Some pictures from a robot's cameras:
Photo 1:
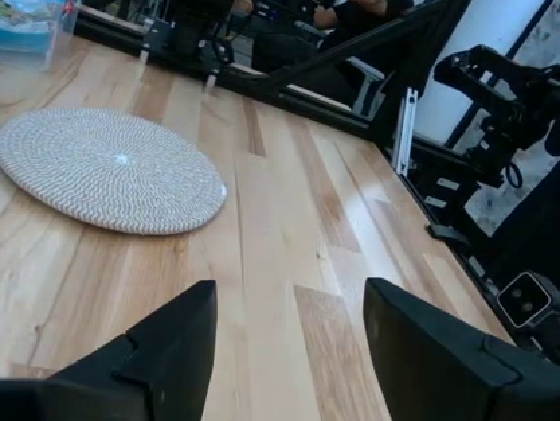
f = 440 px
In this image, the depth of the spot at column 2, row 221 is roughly 27 cm.
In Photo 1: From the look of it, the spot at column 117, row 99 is 51 cm from the camera.
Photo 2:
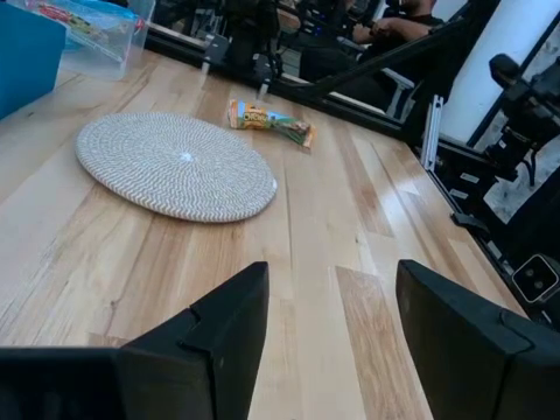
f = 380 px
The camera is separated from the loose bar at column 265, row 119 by 53 cm.
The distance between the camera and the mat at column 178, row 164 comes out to 38 cm.
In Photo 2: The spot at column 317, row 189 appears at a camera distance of 46 cm.
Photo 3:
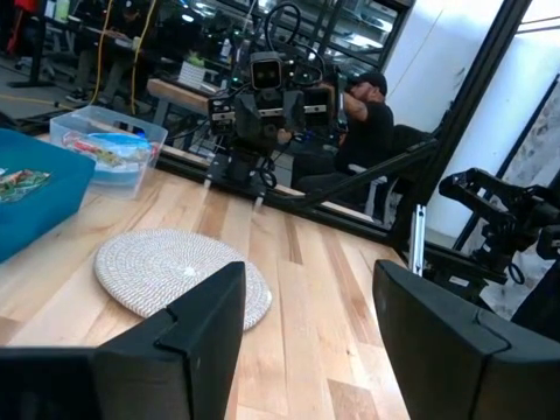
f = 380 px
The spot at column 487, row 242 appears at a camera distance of 88 cm.
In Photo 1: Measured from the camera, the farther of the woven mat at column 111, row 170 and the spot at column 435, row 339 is the woven mat at column 111, row 170.
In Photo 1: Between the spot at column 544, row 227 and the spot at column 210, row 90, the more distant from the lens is the spot at column 544, row 227.
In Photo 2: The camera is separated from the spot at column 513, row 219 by 244 cm.
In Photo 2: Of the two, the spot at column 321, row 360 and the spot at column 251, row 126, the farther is the spot at column 251, row 126.
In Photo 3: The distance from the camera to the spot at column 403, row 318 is 9 cm.
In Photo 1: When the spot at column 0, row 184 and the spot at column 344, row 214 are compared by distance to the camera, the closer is the spot at column 0, row 184.
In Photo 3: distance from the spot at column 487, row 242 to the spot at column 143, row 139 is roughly 78 cm
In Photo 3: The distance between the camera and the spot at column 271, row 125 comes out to 58 cm.
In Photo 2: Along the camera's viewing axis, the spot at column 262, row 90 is 67 cm out.
